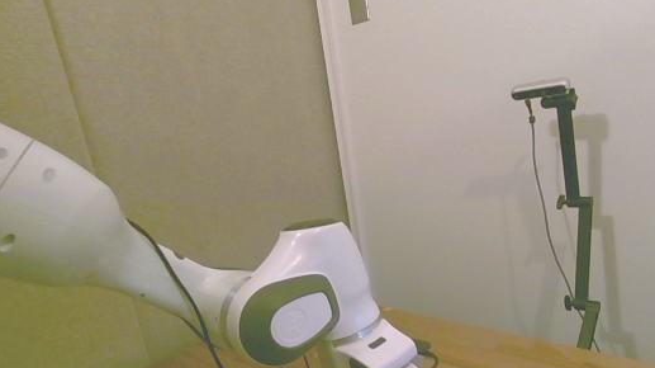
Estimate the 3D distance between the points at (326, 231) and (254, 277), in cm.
9.0
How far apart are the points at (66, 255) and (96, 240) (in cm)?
2.6
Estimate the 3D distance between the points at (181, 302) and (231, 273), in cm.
6.2
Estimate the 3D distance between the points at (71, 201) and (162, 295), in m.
0.18
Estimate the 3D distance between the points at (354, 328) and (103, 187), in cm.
28.6
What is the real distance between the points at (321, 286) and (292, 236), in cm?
6.6
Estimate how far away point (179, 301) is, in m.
0.55
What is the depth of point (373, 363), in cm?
53.0
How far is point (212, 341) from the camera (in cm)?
56.4
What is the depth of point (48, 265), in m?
0.38
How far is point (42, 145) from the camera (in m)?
0.38
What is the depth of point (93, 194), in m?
0.39
